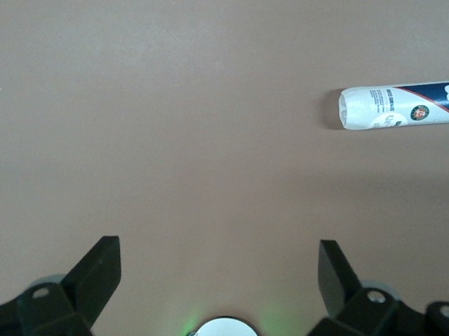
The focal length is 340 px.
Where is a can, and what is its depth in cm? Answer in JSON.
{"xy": [438, 102], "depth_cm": 55.1}
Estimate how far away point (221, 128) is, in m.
0.650
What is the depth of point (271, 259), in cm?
68.1
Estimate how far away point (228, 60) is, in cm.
63.1
